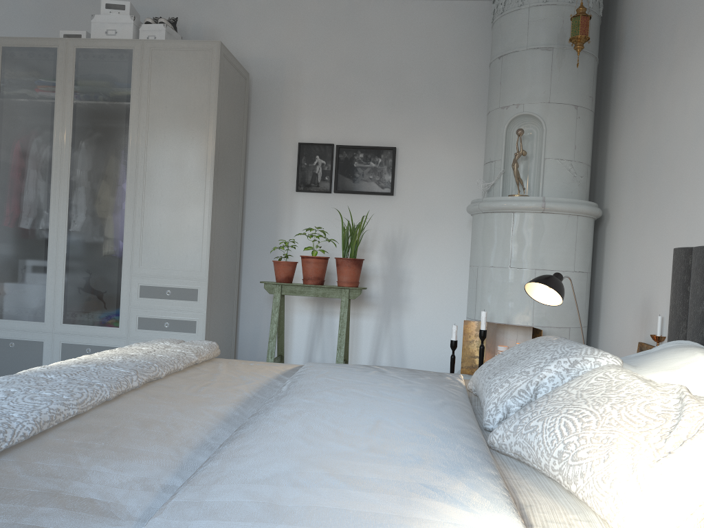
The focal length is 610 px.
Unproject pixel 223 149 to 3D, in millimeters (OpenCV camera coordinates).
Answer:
(-791, -771, 3740)

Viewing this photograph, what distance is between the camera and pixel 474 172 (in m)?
4.15

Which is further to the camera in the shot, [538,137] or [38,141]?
[38,141]

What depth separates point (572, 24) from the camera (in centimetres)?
323

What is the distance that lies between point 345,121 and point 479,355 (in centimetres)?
194

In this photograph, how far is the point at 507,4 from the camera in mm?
3529

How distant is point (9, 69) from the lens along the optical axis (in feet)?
20.7

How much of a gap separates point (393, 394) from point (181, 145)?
2.64 metres

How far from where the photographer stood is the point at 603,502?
3.13 feet

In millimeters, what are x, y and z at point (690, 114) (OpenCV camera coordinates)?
(1407, -668, 2533)

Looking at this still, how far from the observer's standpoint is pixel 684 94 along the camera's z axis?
2605 mm

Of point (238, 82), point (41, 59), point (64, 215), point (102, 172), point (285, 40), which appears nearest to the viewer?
point (64, 215)

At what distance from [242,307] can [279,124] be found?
51.9 inches

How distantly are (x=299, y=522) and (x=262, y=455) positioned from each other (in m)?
0.22

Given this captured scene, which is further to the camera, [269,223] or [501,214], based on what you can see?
[269,223]

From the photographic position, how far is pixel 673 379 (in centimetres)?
136

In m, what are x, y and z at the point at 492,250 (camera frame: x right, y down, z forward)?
(0.80, -0.14, 3.48)

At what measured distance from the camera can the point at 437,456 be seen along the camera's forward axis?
42.8 inches

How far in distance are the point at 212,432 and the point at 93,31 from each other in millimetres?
3372

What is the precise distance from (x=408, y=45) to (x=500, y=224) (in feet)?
5.11

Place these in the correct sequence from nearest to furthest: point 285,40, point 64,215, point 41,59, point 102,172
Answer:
point 64,215
point 285,40
point 102,172
point 41,59

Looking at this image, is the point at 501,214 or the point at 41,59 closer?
the point at 501,214

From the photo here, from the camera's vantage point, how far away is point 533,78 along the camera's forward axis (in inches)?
134
